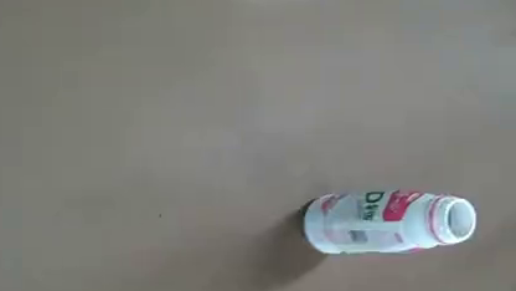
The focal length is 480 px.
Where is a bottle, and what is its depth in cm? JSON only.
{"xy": [377, 220], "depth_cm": 43.4}
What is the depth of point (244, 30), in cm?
51.6
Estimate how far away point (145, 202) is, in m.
0.465
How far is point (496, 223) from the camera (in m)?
0.690
